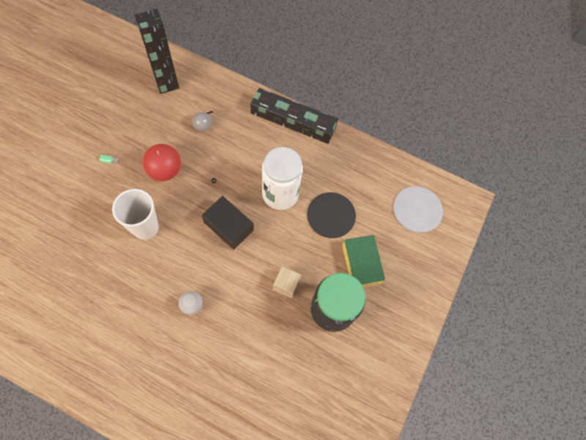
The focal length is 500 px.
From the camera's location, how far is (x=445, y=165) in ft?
6.90

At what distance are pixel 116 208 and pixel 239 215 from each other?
222mm

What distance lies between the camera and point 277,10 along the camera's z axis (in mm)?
2355

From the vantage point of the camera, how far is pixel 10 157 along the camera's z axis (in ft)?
3.32

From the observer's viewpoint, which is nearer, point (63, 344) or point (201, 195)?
point (63, 344)

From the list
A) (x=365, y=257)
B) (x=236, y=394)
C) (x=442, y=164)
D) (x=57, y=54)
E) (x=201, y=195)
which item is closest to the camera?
(x=236, y=394)

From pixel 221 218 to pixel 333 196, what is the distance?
0.23m

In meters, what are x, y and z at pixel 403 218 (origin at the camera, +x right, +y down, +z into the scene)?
(0.223, -0.002, 1.006)

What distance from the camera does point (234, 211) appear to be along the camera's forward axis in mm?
950

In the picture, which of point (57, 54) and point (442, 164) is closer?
point (57, 54)

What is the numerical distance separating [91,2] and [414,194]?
1.99 metres

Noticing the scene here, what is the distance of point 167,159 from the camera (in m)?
0.96

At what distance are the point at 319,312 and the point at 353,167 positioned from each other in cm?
34.6

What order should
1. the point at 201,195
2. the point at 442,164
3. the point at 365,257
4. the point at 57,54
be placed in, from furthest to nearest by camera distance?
the point at 442,164 > the point at 57,54 > the point at 201,195 > the point at 365,257

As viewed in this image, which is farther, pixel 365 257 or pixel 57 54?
pixel 57 54

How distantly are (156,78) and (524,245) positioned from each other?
1587mm

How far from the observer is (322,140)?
1.06 metres

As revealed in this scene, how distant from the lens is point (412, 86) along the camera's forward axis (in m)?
2.24

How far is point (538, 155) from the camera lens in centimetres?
214.7

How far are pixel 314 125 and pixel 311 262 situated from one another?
287mm

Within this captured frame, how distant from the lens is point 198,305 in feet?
2.92

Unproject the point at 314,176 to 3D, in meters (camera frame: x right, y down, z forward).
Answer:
(0.045, -0.090, 1.034)

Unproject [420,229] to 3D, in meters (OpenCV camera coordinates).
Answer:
(0.254, 0.020, 1.000)
